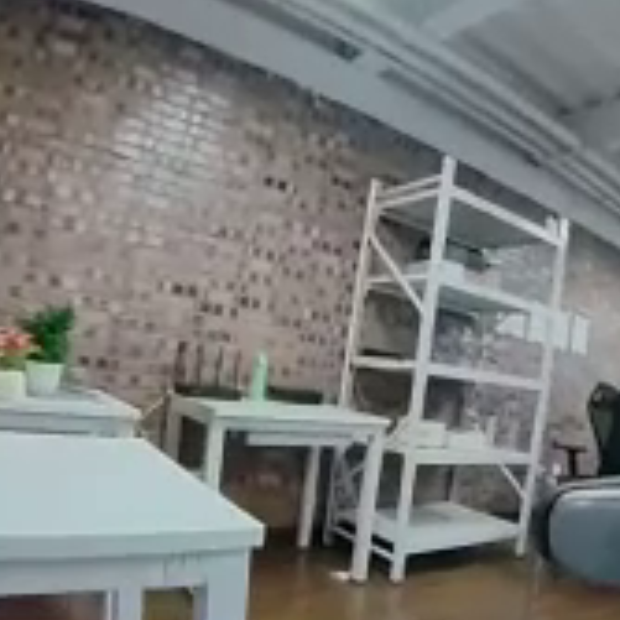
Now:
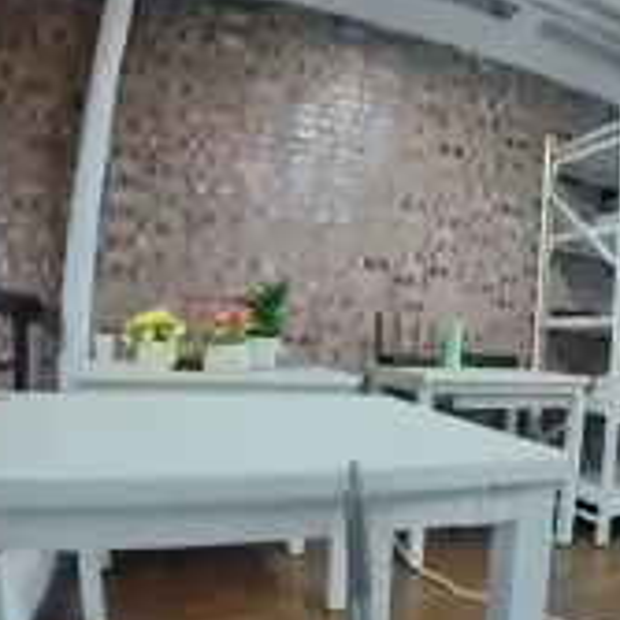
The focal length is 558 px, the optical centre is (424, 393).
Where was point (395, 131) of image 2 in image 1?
[219, 158]
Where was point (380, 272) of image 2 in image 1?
[188, 299]
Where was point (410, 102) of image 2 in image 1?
[238, 130]
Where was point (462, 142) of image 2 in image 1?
[287, 176]
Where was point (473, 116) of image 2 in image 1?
[301, 152]
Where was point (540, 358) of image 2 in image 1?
[347, 395]
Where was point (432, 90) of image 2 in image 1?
[262, 121]
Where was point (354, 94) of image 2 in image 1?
[182, 116]
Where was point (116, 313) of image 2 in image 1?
out of view
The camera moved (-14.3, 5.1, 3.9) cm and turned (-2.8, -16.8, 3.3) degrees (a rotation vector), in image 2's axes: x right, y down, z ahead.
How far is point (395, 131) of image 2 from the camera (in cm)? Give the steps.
Match in image 1: (219, 158)
Lens distortion: too large to triangulate
Depth: about 237.0 cm
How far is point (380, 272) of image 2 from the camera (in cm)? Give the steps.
Match in image 1: (188, 299)
Lens distortion: too large to triangulate
Depth: about 241.3 cm
